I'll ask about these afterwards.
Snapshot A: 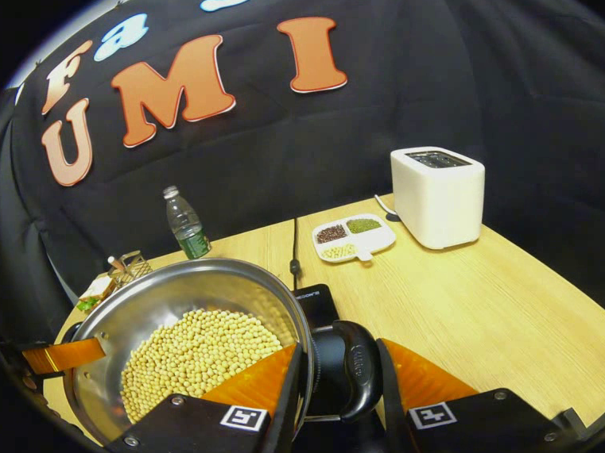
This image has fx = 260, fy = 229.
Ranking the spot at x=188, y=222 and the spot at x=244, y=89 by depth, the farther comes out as the spot at x=244, y=89.
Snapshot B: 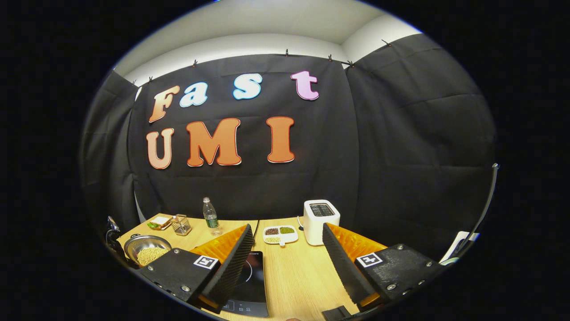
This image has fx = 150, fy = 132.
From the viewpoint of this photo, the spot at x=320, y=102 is 87.2 centimeters away.
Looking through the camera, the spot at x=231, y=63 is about 76.4 centimeters away.
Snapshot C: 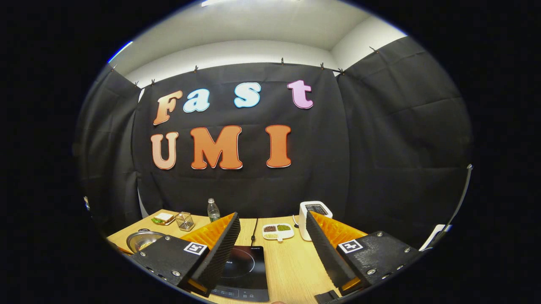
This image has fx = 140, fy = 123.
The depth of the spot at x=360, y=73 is 73.6 centimeters.
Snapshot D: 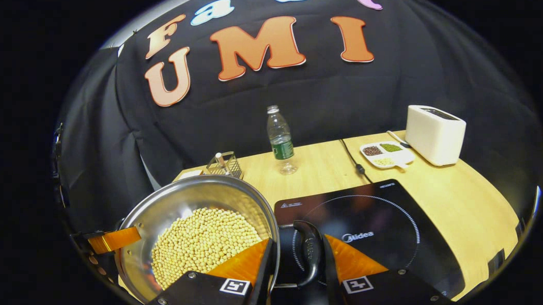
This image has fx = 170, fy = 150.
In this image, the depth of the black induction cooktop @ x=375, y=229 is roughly 19.0 centimeters.
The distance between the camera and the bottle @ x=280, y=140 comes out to 47.4 centimeters.
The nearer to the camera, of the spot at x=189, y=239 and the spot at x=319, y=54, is the spot at x=189, y=239.
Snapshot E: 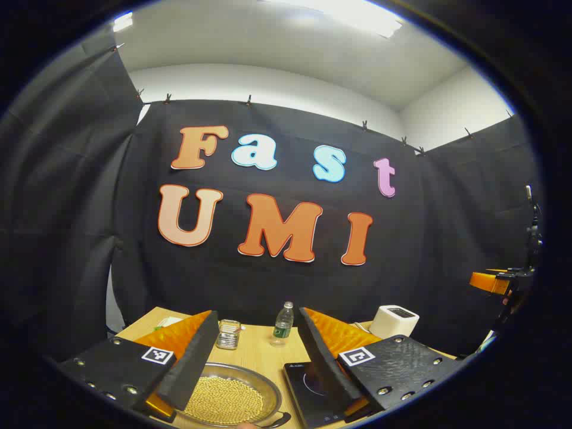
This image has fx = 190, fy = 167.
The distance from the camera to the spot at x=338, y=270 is 91.4 centimeters.
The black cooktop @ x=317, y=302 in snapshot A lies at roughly 31.2 centimeters from the camera.
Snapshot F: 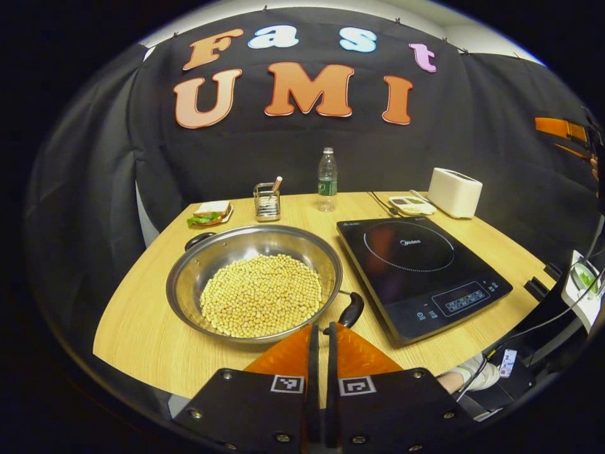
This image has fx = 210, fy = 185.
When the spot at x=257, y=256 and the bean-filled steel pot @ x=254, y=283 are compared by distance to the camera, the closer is the bean-filled steel pot @ x=254, y=283.
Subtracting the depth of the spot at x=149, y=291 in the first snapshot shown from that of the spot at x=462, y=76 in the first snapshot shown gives 32.6 centimeters.
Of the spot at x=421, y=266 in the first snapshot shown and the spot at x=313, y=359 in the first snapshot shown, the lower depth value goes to the spot at x=313, y=359 in the first snapshot shown.
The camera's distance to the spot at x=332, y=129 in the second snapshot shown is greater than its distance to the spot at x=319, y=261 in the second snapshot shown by 51.5 centimeters.
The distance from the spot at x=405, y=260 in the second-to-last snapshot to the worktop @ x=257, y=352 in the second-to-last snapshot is 100.8 centimeters.
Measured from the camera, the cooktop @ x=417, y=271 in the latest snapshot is 28.6 centimeters away.
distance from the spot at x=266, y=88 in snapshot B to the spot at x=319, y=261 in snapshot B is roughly 107.8 centimeters
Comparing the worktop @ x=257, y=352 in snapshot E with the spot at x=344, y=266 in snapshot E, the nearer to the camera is the worktop @ x=257, y=352 in snapshot E.
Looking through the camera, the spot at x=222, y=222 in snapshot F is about 60.5 centimeters away.
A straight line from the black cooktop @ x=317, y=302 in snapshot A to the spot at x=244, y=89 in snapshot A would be 62.8 centimeters long.
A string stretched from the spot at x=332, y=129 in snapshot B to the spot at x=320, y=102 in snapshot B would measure 22.4 centimeters.
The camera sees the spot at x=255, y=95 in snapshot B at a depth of 80.6 centimeters.
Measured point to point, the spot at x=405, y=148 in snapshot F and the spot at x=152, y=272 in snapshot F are 111.0 centimeters apart.
